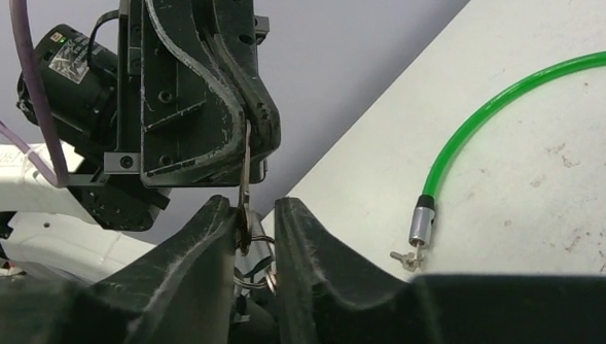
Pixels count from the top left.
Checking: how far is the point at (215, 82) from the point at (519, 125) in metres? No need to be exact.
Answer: approx. 0.43m
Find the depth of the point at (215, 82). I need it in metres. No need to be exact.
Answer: approx. 0.15m
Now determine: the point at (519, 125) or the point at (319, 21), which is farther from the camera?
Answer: the point at (319, 21)
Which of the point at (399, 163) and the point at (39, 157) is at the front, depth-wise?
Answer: the point at (39, 157)
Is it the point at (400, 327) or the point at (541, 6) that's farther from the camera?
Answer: the point at (541, 6)
